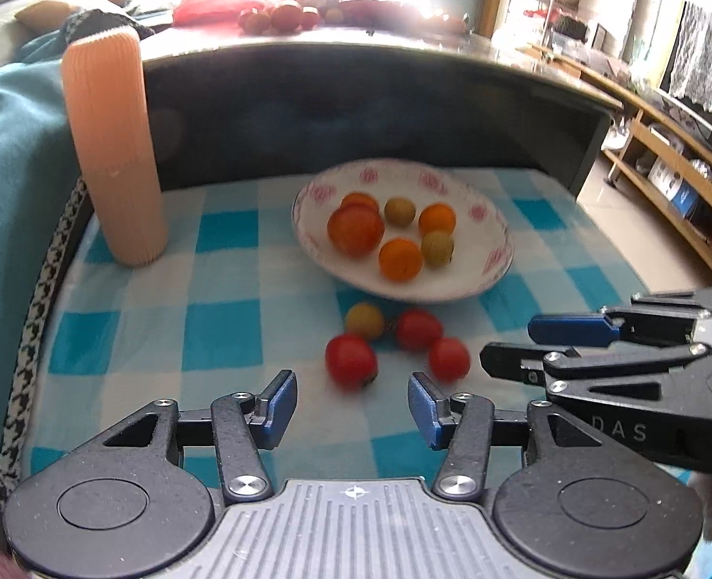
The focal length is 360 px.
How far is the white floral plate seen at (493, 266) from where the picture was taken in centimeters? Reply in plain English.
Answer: It's roughly 26.7 centimeters from the lens.
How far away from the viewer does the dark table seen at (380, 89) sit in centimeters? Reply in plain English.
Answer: It's 31.1 centimeters away.
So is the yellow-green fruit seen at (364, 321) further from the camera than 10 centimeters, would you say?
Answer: yes
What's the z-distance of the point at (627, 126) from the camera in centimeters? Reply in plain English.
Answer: I'd estimate 106.3 centimeters.
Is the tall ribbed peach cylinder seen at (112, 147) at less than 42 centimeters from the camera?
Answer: yes
